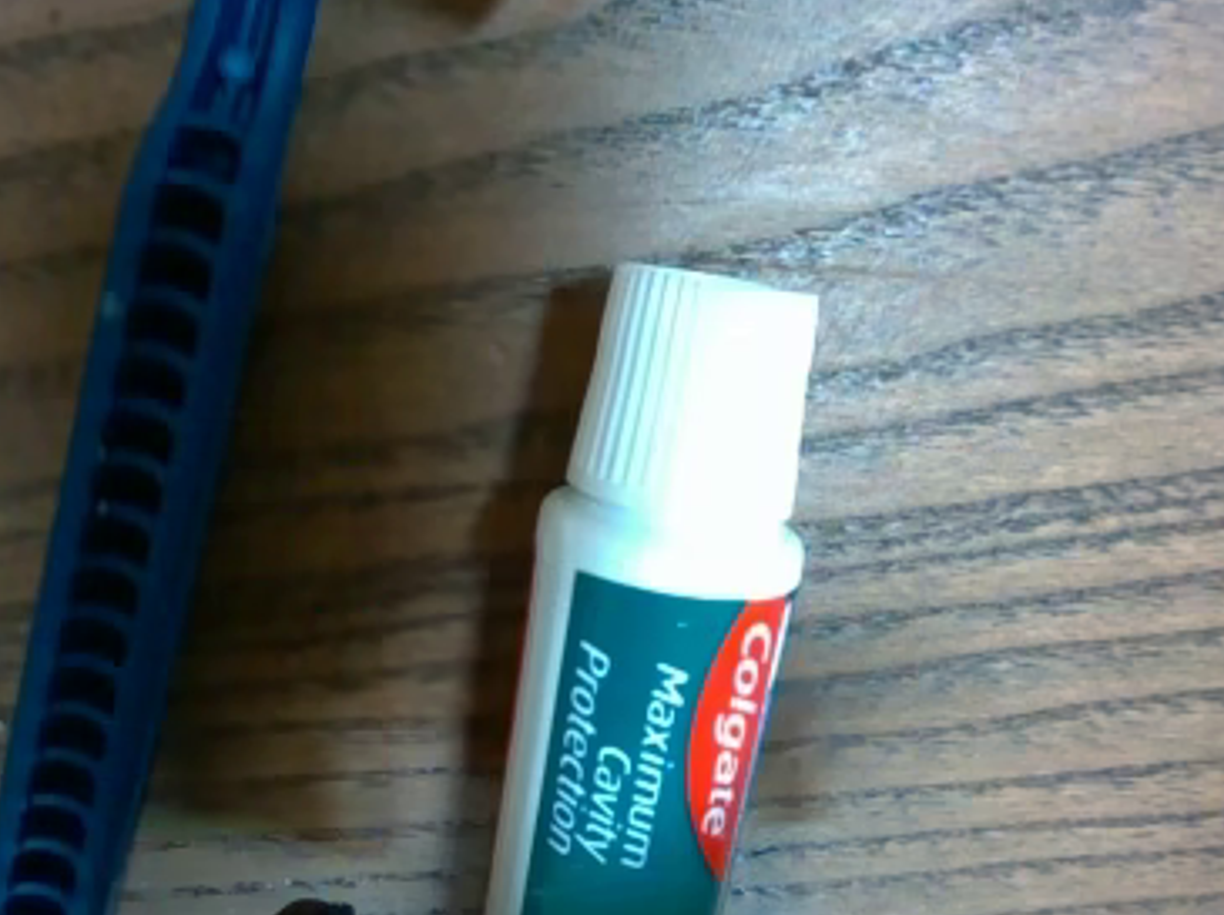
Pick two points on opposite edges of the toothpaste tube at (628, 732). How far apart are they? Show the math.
Real size ≈ 2.0 cm
Edge pixels: (514, 714), (759, 754)
Apparent size = √((759 − 514)² + (754 − 714)²) = 248 px
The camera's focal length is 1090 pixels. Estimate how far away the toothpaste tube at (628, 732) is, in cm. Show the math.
Depth = focal length × real size ÷ apparent size = 1090 × 2.0 ÷ 248 = 8.8 cm
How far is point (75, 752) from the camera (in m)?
0.094
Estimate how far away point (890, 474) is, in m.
0.104
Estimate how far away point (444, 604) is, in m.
0.104
